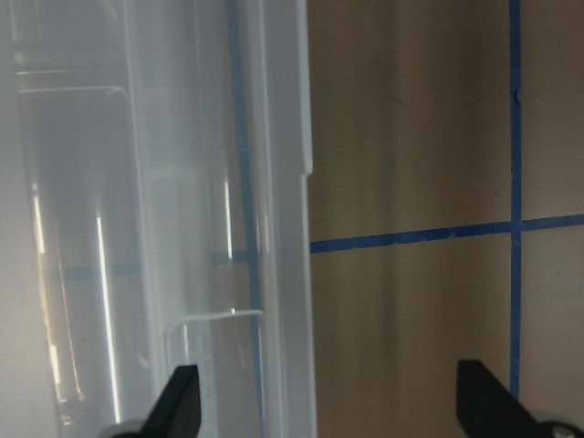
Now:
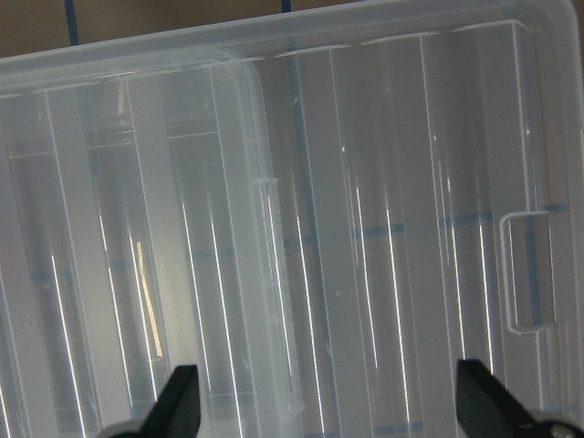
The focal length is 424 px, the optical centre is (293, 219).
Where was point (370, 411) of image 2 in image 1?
out of view
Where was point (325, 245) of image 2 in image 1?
[266, 263]
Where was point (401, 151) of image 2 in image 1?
[376, 140]
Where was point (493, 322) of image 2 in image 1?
hidden
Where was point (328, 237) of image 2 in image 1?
[271, 253]
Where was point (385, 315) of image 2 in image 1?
[341, 356]
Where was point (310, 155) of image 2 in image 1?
[252, 136]
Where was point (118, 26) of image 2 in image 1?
out of view
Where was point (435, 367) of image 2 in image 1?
[398, 420]
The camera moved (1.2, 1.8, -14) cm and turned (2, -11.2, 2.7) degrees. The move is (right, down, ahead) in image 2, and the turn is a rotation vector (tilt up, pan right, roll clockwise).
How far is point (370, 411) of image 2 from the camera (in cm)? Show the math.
In image 1: out of view, so can't triangulate
Estimated depth ~ 50.3 cm
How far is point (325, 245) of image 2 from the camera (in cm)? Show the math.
In image 1: (266, 263)
Lens distortion: small
Without the rotation = (266, 263) rotated by (-2, 11.2, -2.7) degrees = (352, 278)
Shift in y = 278 - 245 = 33 px
Pixels from centre = 278 - 219 = 59 px
Depth = (focal length * move down - pixels from centre * move ahead) / shift = (424 * 1.8 - 59 * (-14)) / 33 = (763.2 - (-826)) / 33 = 1589.2 / 33 = 48.2 cm
